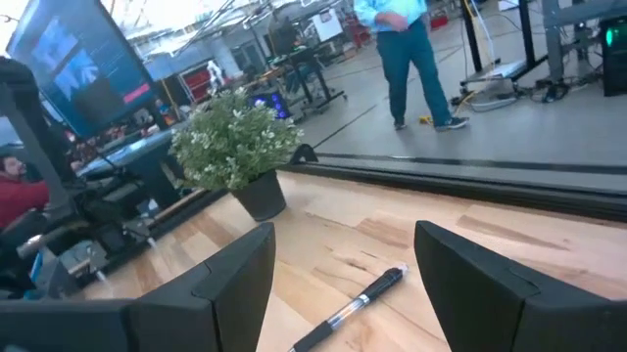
In the camera view, does sliding the pen near (393, 275) away from the small potted plant near (233, 145) mean moving it right or left?
[A] right
[B] left
Answer: [A]
Coming at the small potted plant near (233, 145) from the side nearest the gripper: is that from the right or left in the image?
[A] left
[B] right
Answer: [B]
First claim: the small potted plant near (233, 145) is not nearer the camera than the pen near (393, 275). Second claim: the pen near (393, 275) is not nearer the camera than the small potted plant near (233, 145). Which is mistaken, the first claim or the second claim?
[A] the second claim
[B] the first claim
Answer: [A]
